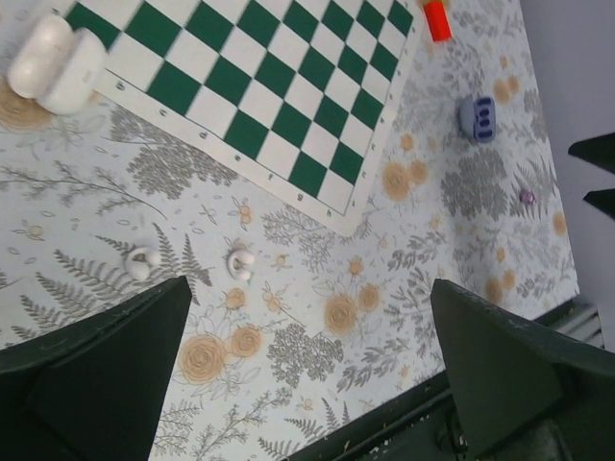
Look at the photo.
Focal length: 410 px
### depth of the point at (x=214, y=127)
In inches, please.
14.7 inches.

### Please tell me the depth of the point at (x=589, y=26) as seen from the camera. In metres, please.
0.629 metres.

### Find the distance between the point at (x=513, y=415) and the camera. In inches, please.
3.4 inches.

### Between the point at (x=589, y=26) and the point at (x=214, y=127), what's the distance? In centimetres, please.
62.1 centimetres.

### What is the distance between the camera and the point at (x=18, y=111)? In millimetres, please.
299 millimetres.

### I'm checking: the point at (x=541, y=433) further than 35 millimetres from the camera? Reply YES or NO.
YES.

